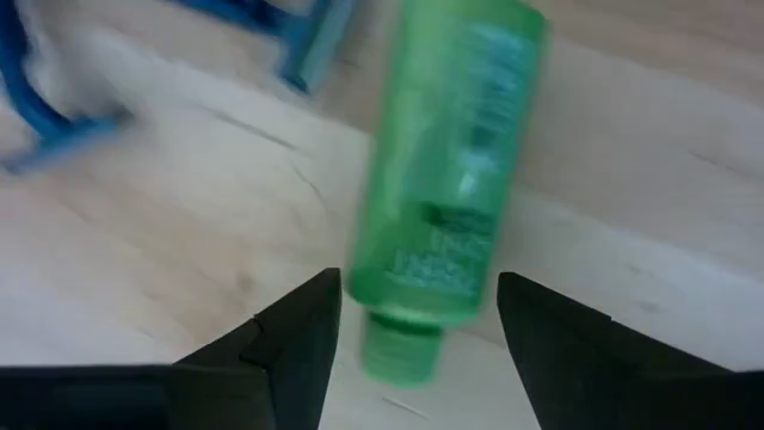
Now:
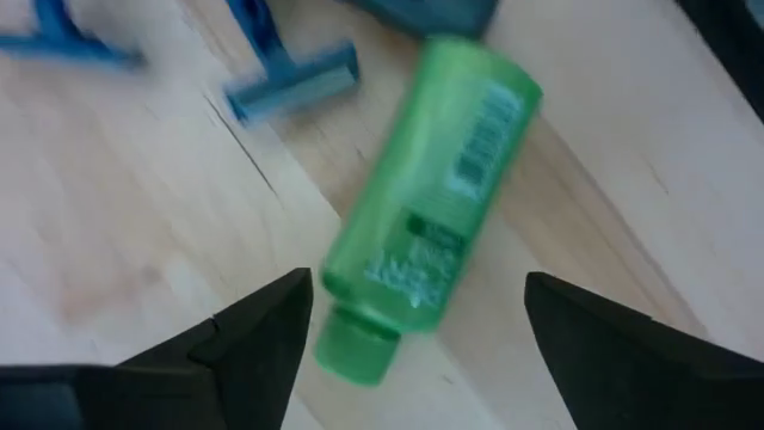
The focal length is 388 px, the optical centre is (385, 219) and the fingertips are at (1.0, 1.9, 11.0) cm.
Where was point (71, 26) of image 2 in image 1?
[58, 117]
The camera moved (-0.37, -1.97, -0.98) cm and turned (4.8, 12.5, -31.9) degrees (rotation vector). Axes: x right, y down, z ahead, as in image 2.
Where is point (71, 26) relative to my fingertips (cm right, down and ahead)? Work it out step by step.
Same point in image 1: (58, 117)
Lens distortion: small
Corrected for the turn = (58, 117) rotated by (-4.8, -12.5, 31.9) degrees = (27, -76)
Shift in y = -76 - 26 = -102 px
Pixels from centre = -76 - 219 = -295 px
Depth = (focal length * move down - pixels from centre * move ahead) / shift = (388 * (-1.97) - (-295) * (-0.98)) / (-102) = (-764.36 - 289.1) / (-102) = -1053.46 / (-102) = 10.3 cm
Right of the camera ≈ -8.5 cm
Down from the camera ≈ -5.2 cm
From the fingertips = (right, down, depth) - fingertips = (-8.5, -5.2, 10.3) - (1.0, 1.9, 11.0) = (-9.5, -7.1, -0.7) cm
Between the fingers? no
